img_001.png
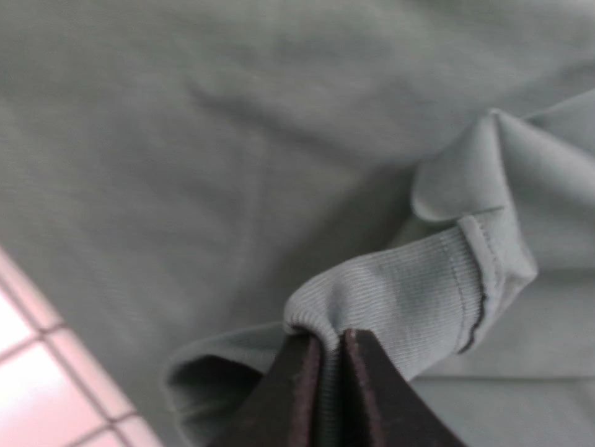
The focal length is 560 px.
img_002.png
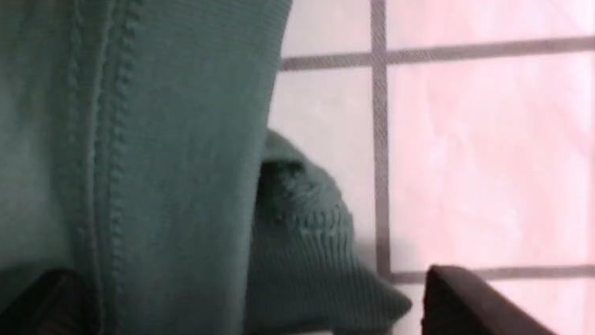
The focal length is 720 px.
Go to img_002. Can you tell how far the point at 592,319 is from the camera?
13.7 centimetres
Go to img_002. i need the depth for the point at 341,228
12.5 centimetres
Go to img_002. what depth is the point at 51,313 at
9.9 centimetres
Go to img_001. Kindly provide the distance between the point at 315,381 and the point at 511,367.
14.6 centimetres
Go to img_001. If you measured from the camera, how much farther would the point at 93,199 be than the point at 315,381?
10.5 centimetres
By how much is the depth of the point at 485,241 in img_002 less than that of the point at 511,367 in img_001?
8.1 centimetres
